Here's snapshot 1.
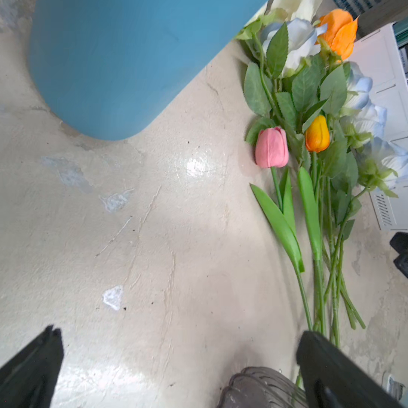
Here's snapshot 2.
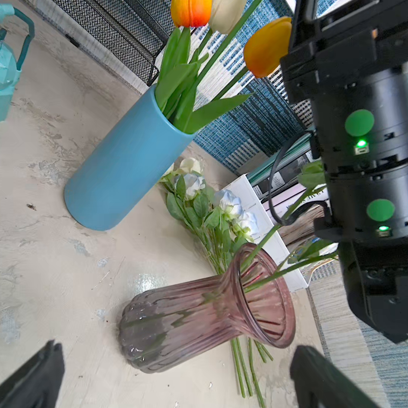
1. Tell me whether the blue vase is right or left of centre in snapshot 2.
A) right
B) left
B
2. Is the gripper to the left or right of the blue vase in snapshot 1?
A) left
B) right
B
